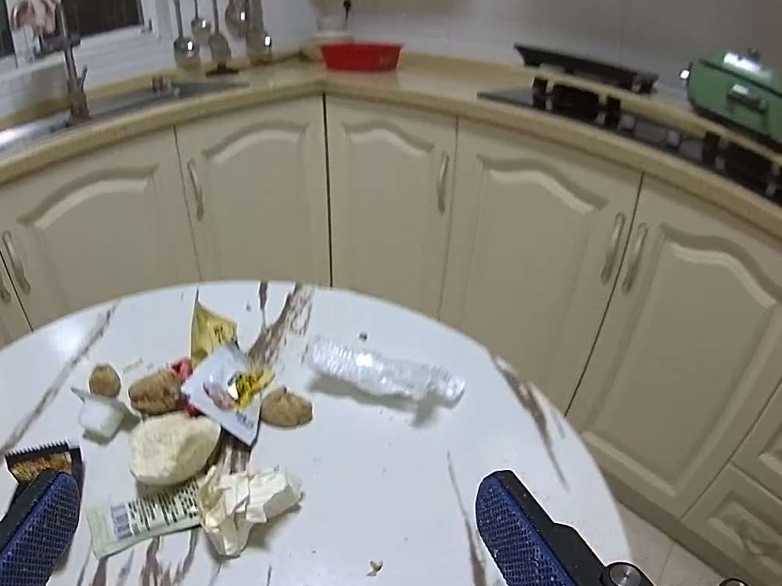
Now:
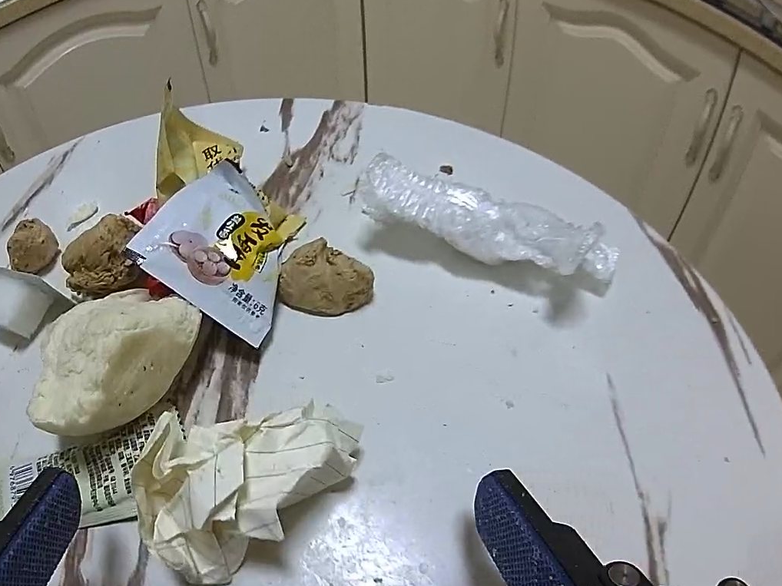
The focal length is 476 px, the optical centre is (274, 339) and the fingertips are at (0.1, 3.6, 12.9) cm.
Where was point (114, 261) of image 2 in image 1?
[167, 396]
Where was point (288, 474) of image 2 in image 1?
[268, 494]
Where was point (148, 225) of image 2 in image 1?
[190, 378]
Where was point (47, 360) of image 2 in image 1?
[133, 448]
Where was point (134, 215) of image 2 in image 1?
[175, 369]
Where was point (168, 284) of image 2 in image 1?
[202, 410]
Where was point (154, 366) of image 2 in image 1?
[198, 451]
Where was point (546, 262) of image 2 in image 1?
[409, 393]
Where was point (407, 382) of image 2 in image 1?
[328, 460]
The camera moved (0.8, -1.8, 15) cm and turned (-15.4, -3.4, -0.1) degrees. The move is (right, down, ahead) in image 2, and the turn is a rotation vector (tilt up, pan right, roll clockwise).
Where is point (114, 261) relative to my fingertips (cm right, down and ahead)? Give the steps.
Match in image 1: (167, 396)
Lens distortion: small
With the camera's turn undone = (167, 396) rotated by (15.4, 3.4, 0.1) degrees = (196, 267)
Parallax in x = 196 − 114 = 82 px
Pixels from centre = 196 − 274 = -78 px
Depth = (focal length × move right − pixels from centre × move ahead) ÷ parallax = (476 × 0.8 − (-78) × 15) ÷ 82 = (380.8 − (-1170)) ÷ 82 = 1550.8 ÷ 82 = 18.9 cm
Right of the camera ≈ -6.7 cm
Down from the camera ≈ -3.3 cm
Offset = (right, down, depth) − fingertips = (-6.7, -3.3, 18.9) − (0.1, 3.6, 12.9) = (-6.8, -6.9, 6.0) cm
Would the fingertips close on that exact spot? no
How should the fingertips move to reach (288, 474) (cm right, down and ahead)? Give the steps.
Match in image 1: (268, 494)
Lens distortion: too large to triangulate
Depth ≈ 11.5 cm
Right of the camera = (x − centre x) × depth ÷ focal length = (288 − 274) × 11.5 ÷ 476 = 0.3 cm
Down from the camera = (y − centre y) × depth ÷ focal length = (474 − 339) × 11.5 ÷ 476 = 3.3 cm
Offset = (right, down, depth) − fingertips = (0.3, 3.3, 11.5) − (0.1, 3.6, 12.9) = (0.2, -0.3, -1.4) cm
Would the fingertips close on that exact spot? yes
